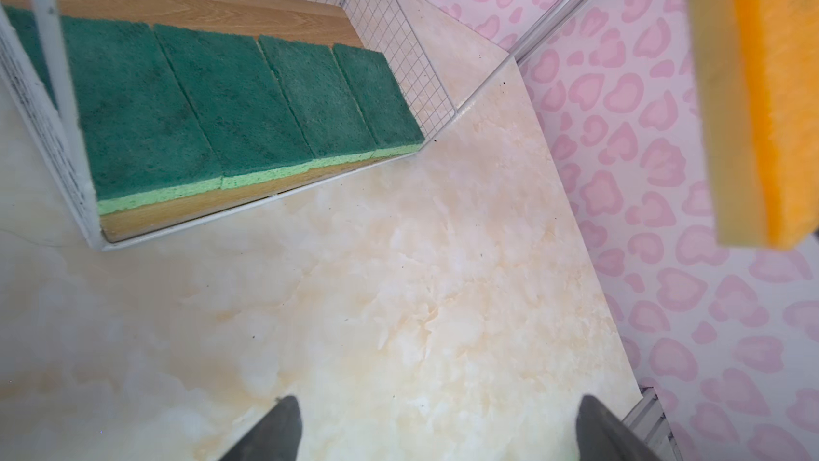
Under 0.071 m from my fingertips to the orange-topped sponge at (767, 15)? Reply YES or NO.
NO
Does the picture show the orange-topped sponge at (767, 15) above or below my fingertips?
above
